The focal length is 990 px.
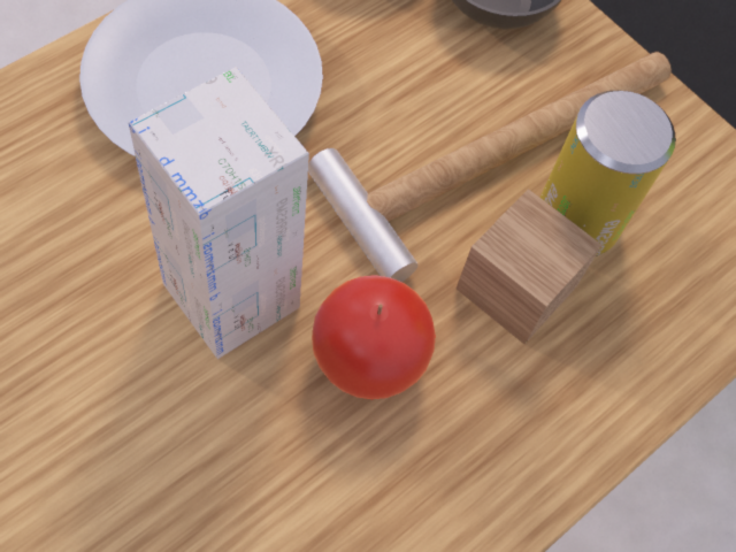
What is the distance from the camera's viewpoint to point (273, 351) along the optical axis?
2.231 ft

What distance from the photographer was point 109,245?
706 millimetres

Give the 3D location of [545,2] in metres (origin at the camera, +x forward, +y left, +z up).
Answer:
(0.828, -0.149, 0.229)

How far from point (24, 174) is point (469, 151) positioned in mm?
329

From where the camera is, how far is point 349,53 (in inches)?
31.67

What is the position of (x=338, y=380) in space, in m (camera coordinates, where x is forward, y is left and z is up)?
(0.629, 0.019, -0.066)

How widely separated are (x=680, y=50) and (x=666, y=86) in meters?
0.44

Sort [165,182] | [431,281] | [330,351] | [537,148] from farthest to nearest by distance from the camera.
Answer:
[537,148] → [431,281] → [330,351] → [165,182]

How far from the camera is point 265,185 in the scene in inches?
20.57

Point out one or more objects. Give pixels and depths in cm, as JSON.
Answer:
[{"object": "plate", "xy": [192, 52], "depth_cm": 78.6}, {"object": "can", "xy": [610, 163], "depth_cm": 63.0}, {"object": "box", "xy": [224, 207], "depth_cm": 51.3}, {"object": "hammer", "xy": [455, 168], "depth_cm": 73.3}]

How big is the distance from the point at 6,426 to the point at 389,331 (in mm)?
257

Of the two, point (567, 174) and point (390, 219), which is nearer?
point (567, 174)

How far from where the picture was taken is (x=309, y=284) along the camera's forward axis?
70.6 centimetres

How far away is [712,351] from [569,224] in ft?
0.48

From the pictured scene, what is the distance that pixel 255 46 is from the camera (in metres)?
0.79

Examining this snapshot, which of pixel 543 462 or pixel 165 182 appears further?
pixel 543 462

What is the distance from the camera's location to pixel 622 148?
2.077 feet

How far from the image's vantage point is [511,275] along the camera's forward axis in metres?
0.65
